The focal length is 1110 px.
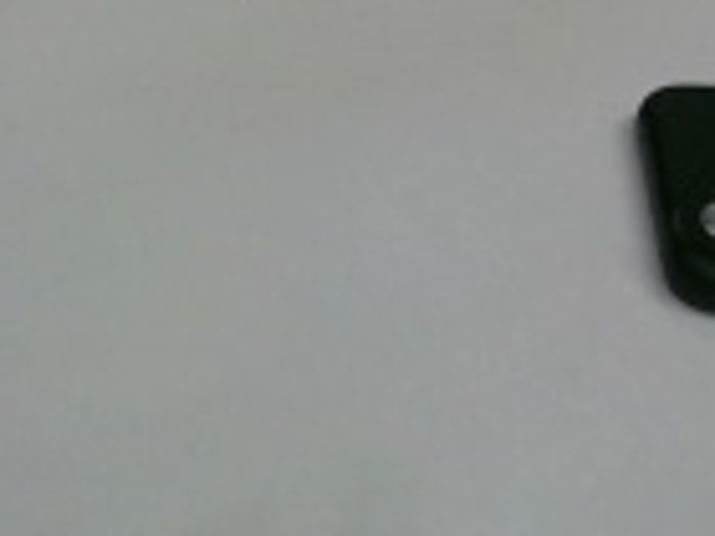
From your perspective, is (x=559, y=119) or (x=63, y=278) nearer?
(x=63, y=278)

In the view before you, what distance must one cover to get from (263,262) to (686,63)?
0.460 feet

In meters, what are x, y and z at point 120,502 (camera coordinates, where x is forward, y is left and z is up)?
(0.207, 0.043, -0.043)

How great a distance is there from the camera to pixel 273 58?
317mm

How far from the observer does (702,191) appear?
0.25 m

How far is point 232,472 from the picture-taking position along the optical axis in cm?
21.1

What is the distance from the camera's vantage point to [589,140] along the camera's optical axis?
0.28 m

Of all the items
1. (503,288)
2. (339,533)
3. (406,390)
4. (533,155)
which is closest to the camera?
(339,533)

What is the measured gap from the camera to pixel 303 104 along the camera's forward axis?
0.982 feet

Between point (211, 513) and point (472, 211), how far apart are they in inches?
3.90

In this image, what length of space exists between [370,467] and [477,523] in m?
0.02

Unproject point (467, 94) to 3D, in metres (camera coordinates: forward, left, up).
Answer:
(0.302, -0.030, 0.048)

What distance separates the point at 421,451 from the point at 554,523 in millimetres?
28

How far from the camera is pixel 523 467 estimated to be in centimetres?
21.0

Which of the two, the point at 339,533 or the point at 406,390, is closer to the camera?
the point at 339,533

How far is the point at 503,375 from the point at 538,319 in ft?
0.06

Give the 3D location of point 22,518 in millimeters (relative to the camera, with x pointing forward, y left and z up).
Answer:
(205, 61, -45)

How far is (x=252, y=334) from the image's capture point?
237 millimetres

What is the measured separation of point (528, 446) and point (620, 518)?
0.02m

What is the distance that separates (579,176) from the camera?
27.4 cm

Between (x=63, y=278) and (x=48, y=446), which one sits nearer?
(x=48, y=446)

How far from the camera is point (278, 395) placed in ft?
0.74

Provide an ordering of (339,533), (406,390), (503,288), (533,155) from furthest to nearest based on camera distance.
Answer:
1. (533,155)
2. (503,288)
3. (406,390)
4. (339,533)
